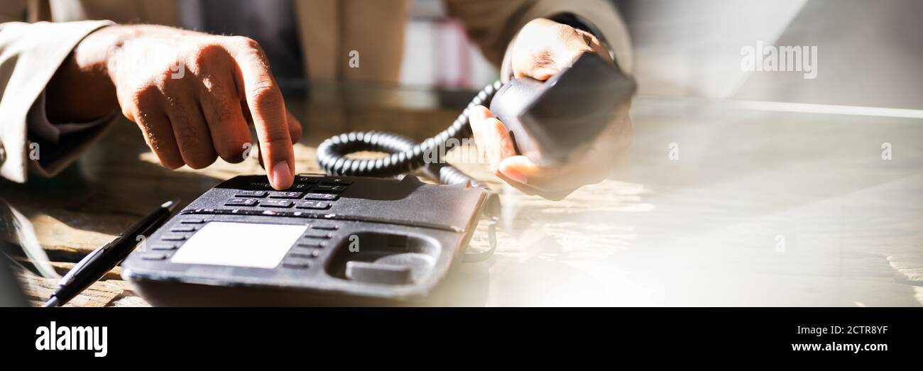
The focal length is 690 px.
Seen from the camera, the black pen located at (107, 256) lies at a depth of 45.5 centimetres.
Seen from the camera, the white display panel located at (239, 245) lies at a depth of 40.4 centimetres.
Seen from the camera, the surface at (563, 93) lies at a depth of 43.2 centimetres.
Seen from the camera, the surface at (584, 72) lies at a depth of 43.1 centimetres.
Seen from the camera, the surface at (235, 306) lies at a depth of 37.8 centimetres.
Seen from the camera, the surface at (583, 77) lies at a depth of 43.1 centimetres.
